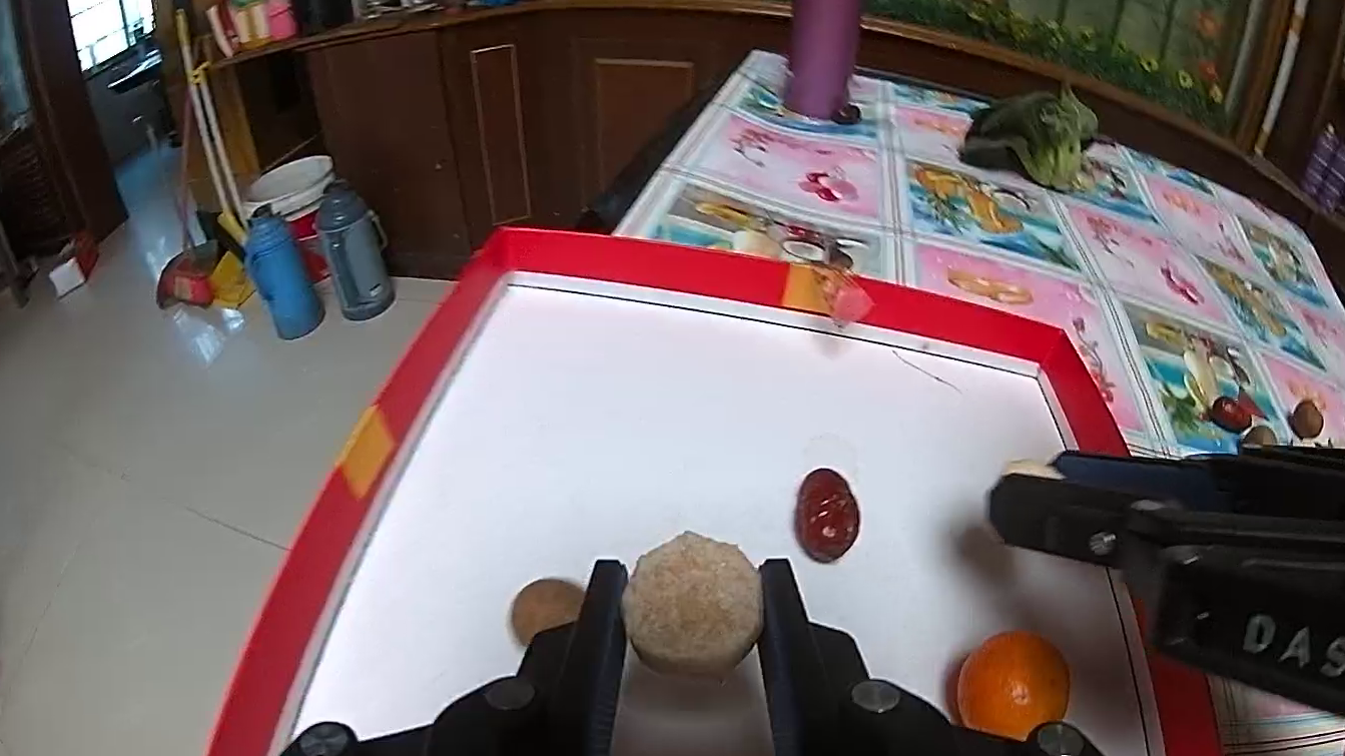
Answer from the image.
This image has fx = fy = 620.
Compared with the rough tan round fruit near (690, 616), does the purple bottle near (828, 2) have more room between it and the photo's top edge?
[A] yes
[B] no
B
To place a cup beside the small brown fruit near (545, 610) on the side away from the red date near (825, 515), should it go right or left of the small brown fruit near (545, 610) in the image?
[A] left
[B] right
A
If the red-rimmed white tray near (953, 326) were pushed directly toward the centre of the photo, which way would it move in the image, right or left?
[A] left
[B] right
A
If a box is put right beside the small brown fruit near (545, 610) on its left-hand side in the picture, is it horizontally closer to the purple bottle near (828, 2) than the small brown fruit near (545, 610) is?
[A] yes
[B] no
B
